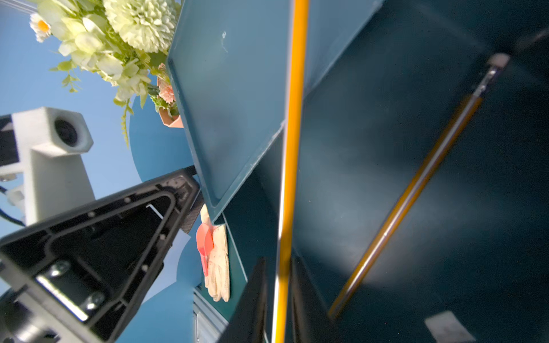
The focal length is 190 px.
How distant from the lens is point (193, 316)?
67.7cm

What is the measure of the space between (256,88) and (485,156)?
4.95 inches

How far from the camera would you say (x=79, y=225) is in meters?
0.092

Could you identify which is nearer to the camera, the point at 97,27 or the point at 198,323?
the point at 97,27

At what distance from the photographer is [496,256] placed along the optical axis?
9.6cm

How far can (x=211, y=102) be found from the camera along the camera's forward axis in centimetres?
15.5

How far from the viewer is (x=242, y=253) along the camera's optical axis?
14.2 centimetres

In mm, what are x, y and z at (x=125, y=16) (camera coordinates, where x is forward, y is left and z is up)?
(191, 148, 137)

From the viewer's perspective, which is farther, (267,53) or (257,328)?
(267,53)

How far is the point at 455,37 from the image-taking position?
0.105 metres

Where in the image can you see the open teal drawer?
[356, 148]

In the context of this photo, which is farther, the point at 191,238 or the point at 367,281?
the point at 191,238

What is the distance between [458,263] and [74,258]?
0.647ft

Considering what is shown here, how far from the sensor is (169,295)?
2.030ft

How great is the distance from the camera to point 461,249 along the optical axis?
10.5cm

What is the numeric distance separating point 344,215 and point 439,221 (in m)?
0.056

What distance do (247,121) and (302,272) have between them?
8.2 centimetres

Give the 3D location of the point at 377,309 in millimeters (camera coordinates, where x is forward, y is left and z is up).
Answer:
(133, -72, -94)
